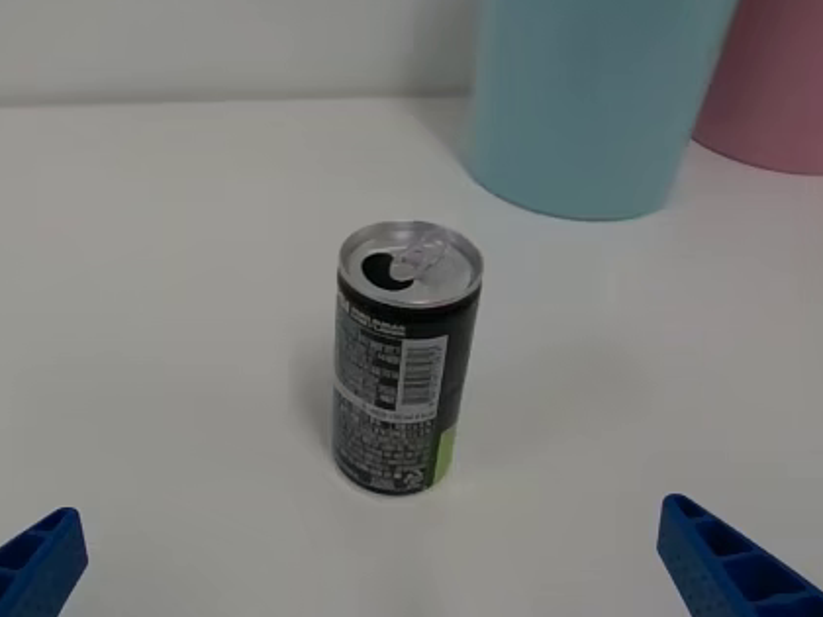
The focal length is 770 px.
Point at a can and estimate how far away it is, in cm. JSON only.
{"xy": [406, 314], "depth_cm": 26.0}
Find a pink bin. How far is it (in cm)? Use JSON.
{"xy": [782, 79], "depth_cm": 53.9}
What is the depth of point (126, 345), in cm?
38.8
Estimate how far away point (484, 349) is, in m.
0.397
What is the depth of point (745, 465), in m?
0.338
